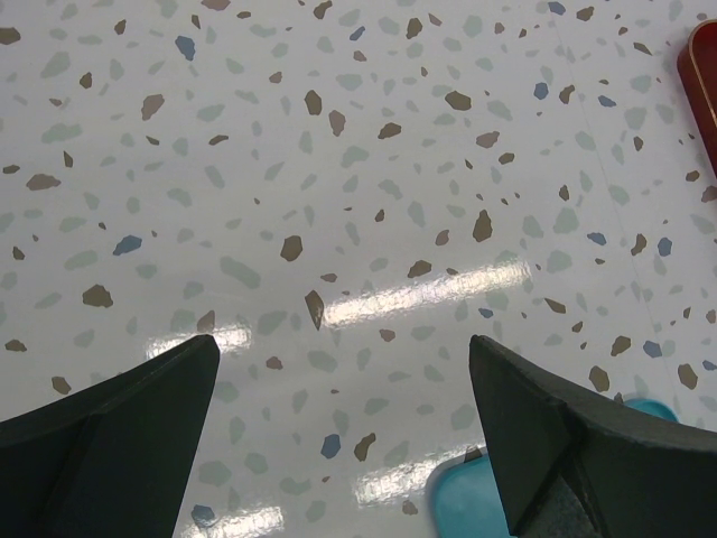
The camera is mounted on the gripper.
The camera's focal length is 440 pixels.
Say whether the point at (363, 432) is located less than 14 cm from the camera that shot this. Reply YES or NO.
NO
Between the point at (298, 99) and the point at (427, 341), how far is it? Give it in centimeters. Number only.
20.1
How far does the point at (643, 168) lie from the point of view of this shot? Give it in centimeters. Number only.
34.8
